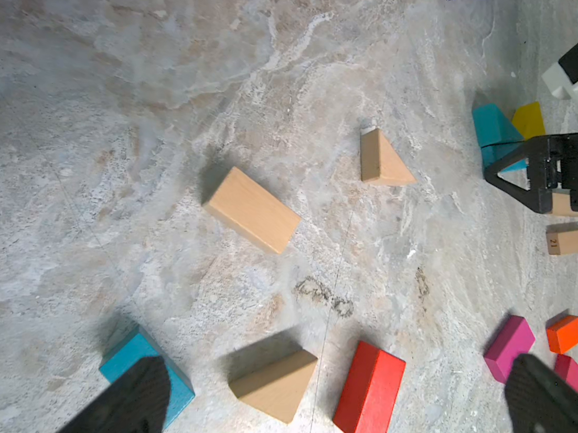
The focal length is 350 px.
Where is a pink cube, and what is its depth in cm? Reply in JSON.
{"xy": [514, 342], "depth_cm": 35.2}
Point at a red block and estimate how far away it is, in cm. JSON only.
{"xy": [370, 390], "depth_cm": 25.7}
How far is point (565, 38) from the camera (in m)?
0.52
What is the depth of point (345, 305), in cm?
28.8
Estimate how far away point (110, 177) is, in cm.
22.5
